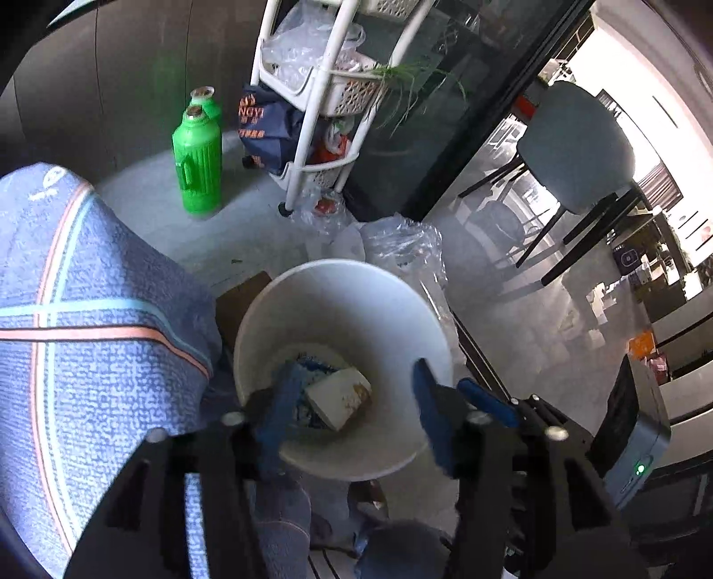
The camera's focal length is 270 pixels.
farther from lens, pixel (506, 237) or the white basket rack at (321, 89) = Pixel (506, 237).
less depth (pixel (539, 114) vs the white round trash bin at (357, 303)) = The white round trash bin at (357, 303).
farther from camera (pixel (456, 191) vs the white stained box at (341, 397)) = Pixel (456, 191).
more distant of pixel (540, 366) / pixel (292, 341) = Pixel (540, 366).
